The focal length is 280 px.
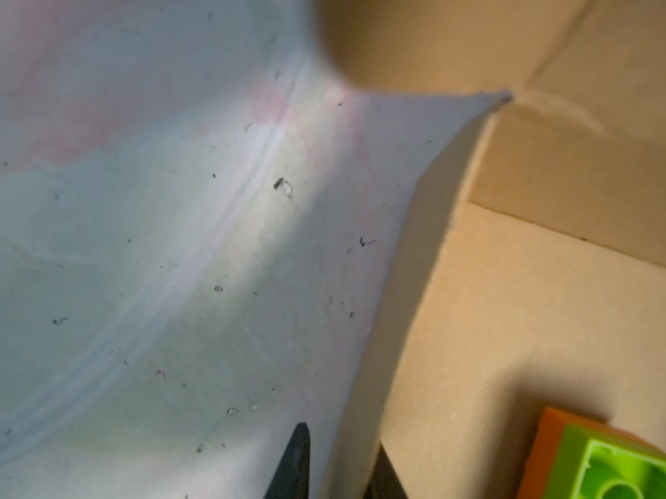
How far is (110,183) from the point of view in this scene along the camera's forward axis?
0.122 m

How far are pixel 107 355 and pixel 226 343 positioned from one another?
0.054 metres

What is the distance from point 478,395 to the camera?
0.105 m

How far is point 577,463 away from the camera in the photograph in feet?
0.272

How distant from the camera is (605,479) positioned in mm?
84

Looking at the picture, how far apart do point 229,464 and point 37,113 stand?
0.537ft

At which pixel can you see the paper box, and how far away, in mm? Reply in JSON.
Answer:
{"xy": [549, 302], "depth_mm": 104}

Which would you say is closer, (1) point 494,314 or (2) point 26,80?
(1) point 494,314

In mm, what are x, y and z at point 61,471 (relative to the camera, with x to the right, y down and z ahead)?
(-123, 94, 118)

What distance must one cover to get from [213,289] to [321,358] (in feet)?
0.172

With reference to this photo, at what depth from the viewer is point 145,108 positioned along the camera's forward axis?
122 mm

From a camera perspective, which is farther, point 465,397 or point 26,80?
point 26,80

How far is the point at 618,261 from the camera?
0.341 ft

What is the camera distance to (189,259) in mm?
118

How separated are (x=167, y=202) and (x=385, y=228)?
9.1 centimetres

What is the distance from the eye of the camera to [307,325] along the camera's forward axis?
11.3cm

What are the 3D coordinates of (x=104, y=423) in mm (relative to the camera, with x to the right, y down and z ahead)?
(-101, 72, 118)
